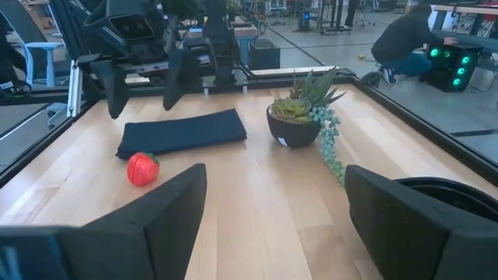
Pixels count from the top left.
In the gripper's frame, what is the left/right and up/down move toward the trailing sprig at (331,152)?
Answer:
right: 4.7 in; down: 4.1 in
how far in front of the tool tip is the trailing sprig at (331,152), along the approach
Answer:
10.7 in
